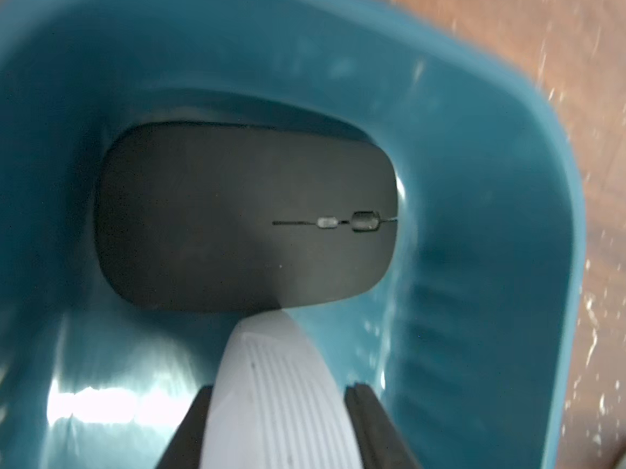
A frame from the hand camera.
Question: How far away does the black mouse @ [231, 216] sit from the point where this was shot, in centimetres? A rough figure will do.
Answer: Around 11cm.

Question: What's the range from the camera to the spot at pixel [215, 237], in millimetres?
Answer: Around 105mm.

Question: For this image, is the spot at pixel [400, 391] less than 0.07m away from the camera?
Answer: No.

